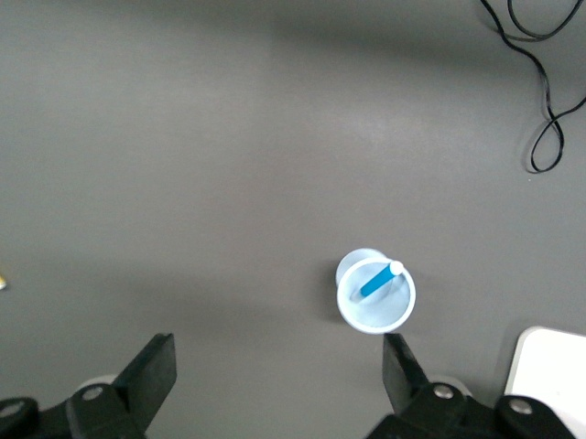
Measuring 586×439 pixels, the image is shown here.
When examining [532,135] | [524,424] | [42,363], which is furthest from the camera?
[42,363]

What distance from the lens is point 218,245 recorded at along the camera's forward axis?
51.4 centimetres

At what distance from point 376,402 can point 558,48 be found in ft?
1.830

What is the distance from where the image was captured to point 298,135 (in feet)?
1.630

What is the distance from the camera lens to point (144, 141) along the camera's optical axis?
1.657 ft

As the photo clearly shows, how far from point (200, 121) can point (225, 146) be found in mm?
50

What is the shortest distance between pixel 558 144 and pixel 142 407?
579 millimetres

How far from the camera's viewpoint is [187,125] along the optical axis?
0.501 metres

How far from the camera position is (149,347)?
0.136 meters

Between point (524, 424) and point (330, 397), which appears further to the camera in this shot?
point (330, 397)

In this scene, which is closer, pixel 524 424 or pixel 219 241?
pixel 524 424

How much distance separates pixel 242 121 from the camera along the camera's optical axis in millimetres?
498

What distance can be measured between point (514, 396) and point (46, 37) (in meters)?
0.654

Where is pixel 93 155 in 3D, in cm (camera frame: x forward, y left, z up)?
(51.0, 29.2, 9.4)

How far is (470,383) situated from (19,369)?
2.238 feet

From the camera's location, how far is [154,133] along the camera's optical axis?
1.653 feet

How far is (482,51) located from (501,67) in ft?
0.108

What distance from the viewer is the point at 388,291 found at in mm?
467

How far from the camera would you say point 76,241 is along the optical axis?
1.710 ft

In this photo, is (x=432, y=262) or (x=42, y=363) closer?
(x=432, y=262)

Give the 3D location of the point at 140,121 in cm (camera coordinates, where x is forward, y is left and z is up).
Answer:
(50.3, 22.1, 14.3)

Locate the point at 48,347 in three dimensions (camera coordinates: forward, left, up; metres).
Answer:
(0.537, 0.378, -0.195)

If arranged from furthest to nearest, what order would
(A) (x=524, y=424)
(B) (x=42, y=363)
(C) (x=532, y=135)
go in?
(B) (x=42, y=363) > (C) (x=532, y=135) > (A) (x=524, y=424)
